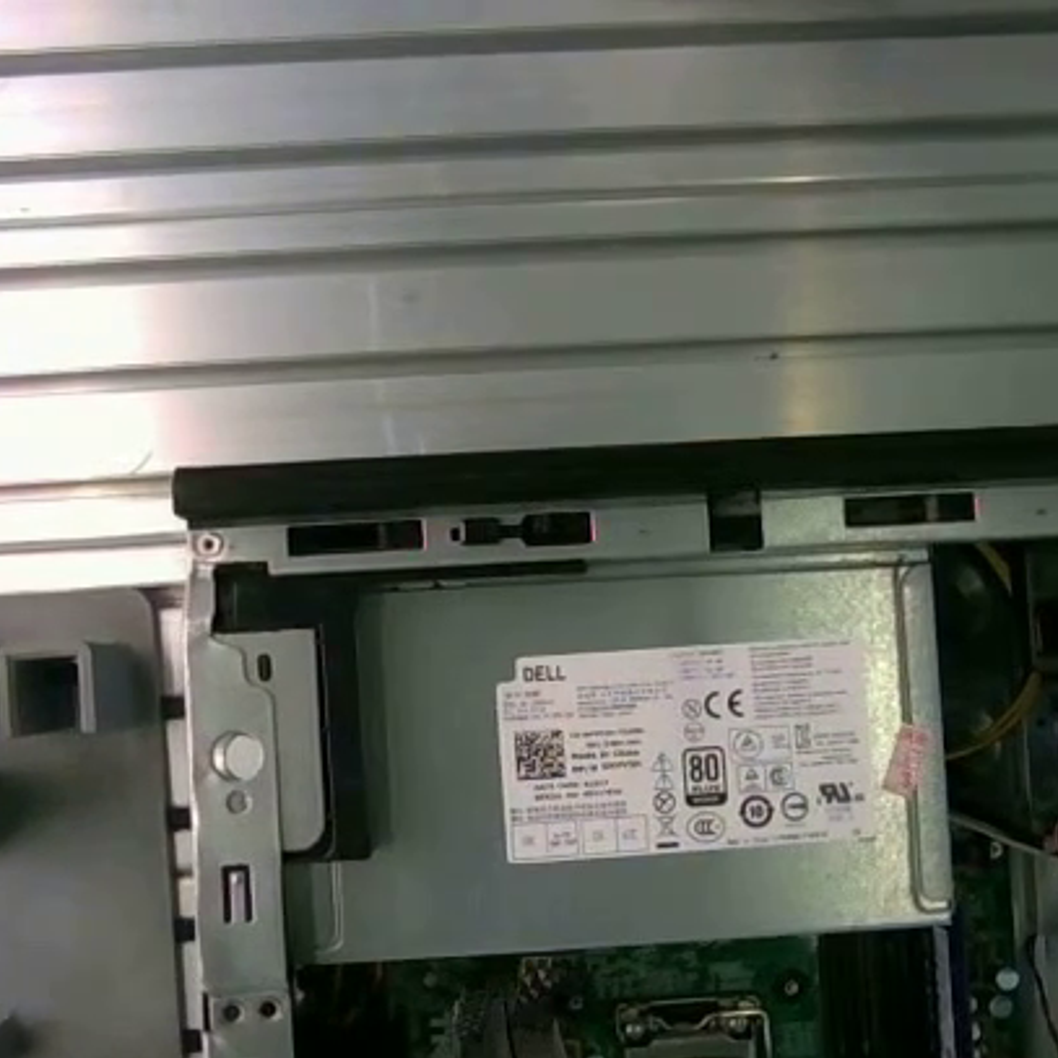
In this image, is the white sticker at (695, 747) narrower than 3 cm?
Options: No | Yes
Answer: No
